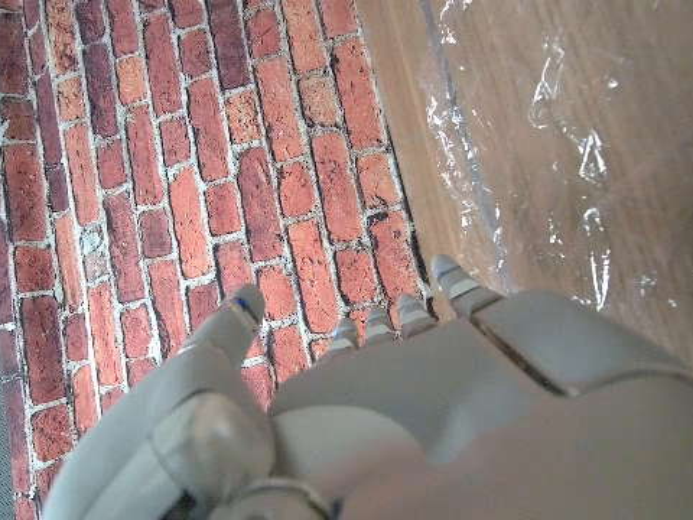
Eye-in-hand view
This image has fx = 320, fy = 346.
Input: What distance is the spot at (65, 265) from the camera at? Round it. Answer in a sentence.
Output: The estimated depth of the spot at (65, 265) from the camera is 59 centimetres.
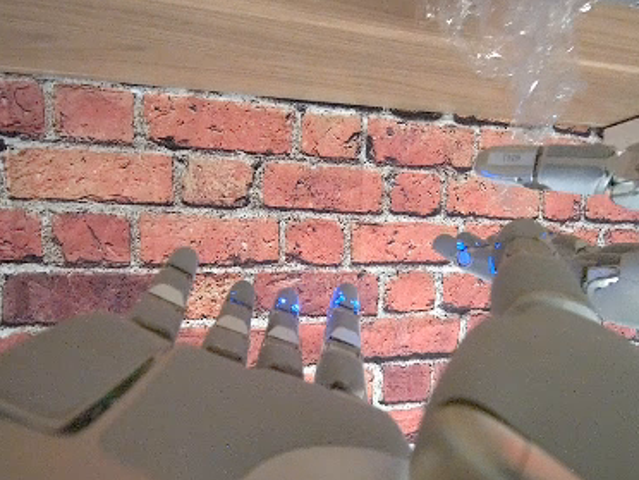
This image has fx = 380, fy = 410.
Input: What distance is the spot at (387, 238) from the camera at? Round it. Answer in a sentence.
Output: The estimated depth of the spot at (387, 238) from the camera is 57 centimetres.
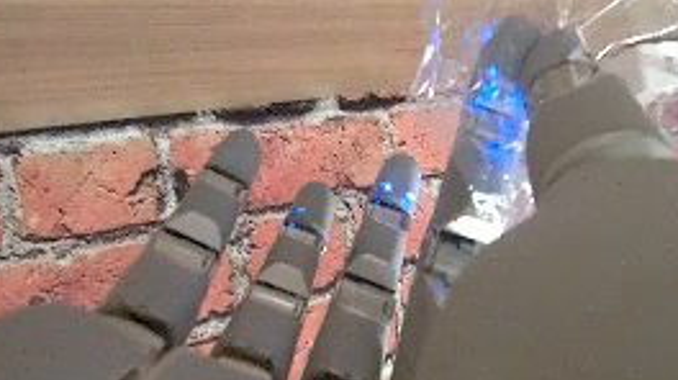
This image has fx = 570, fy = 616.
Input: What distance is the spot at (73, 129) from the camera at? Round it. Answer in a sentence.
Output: The estimated depth of the spot at (73, 129) from the camera is 40 centimetres.
